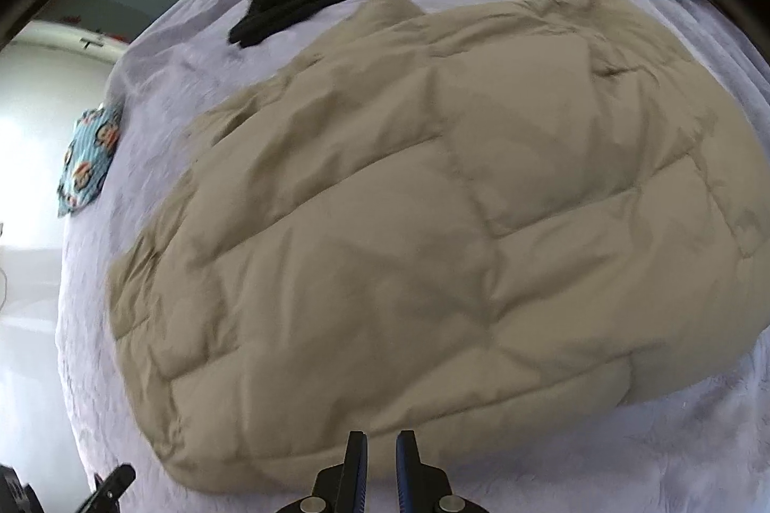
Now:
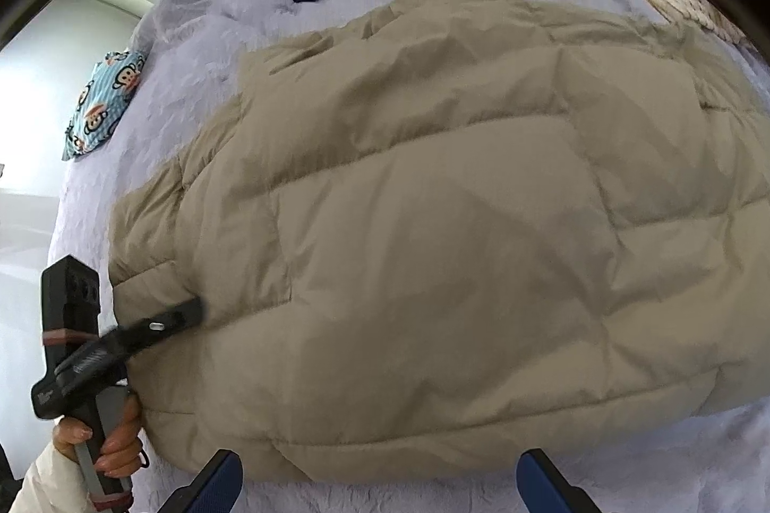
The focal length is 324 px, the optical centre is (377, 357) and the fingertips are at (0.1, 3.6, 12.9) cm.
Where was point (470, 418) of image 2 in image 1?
[380, 426]
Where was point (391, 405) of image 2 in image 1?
[319, 424]
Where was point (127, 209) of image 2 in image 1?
[117, 276]
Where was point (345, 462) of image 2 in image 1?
[299, 469]
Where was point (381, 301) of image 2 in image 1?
[294, 344]
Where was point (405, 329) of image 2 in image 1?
[317, 364]
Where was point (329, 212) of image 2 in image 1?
[255, 277]
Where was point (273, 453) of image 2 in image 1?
[249, 468]
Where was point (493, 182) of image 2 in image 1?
[369, 228]
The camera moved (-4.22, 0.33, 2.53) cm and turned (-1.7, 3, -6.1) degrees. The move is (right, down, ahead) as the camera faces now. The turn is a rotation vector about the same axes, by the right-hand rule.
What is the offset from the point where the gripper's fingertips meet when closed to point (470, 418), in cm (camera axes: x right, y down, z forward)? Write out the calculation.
Match in image 1: (380, 426)
Lens distortion: small
Without the rotation = (380, 426) rotated by (1.7, -3, 6.1) degrees = (356, 415)
Shift in x = 356 - 470 = -114 px
Pixels from centre = 356 - 377 = -21 px
Depth = (focal length * move right - pixels from centre * move ahead) / shift = (324 * (-4.22) - (-21) * 2.53) / (-114) = (-1367.28 - (-53.13)) / (-114) = -1314.15 / (-114) = 11.5 cm
Right of the camera ~ 3.5 cm
Down from the camera ~ 2.3 cm
From the fingertips = (right, down, depth) - fingertips = (3.5, 2.3, 11.5) - (0.1, 3.6, 12.9) = (3.4, -1.3, -1.4) cm
Would the fingertips close on that exact spot? maybe
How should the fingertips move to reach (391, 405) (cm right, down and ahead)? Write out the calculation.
Match in image 1: (319, 424)
Lens distortion: small
Without the rotation = (319, 424) rotated by (1.7, -3, 6.1) degrees = (295, 407)
Shift in x = 295 - 391 = -96 px
Pixels from centre = 295 - 377 = -82 px
Depth = (focal length * move right - pixels from centre * move ahead) / shift = (324 * (-4.22) - (-82) * 2.53) / (-96) = (-1367.28 - (-207.46)) / (-96) = -1159.82 / (-96) = 12.1 cm
Right of the camera = (x - centre x) * depth / focal length = (391 - 377) * 12.1 / 324 = 0.5 cm
Down from the camera = (y - centre y) * depth / focal length = (405 - 357) * 12.1 / 324 = 1.8 cm
From the fingertips = (right, down, depth) - fingertips = (0.5, 1.8, 12.1) - (0.1, 3.6, 12.9) = (0.4, -1.8, -0.8) cm
Would the fingertips close on that exact spot? no
